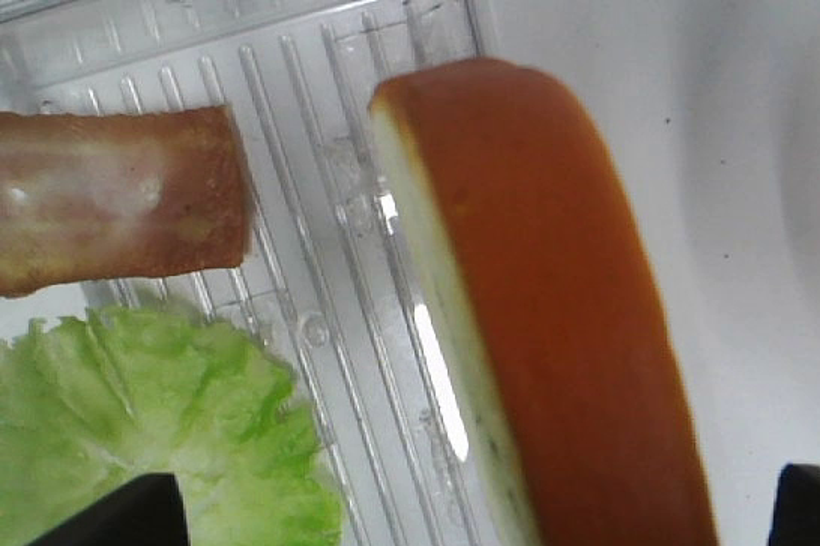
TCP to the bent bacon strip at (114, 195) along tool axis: 100 millimeters
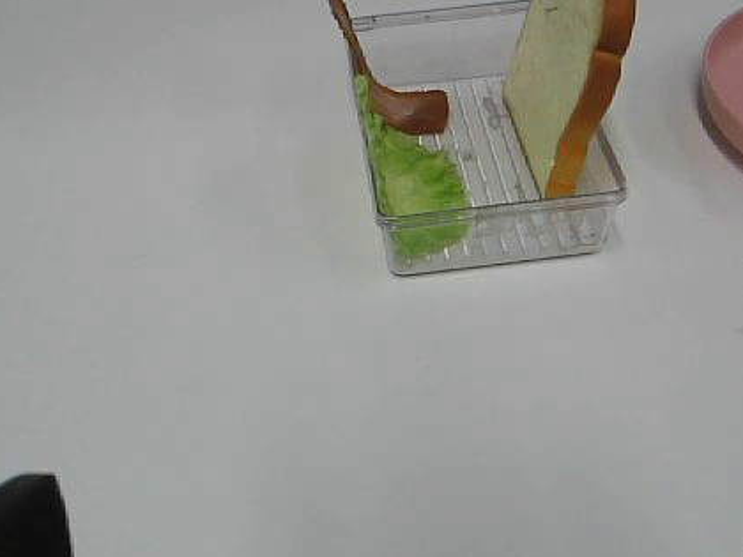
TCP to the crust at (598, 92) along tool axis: 364 millimeters
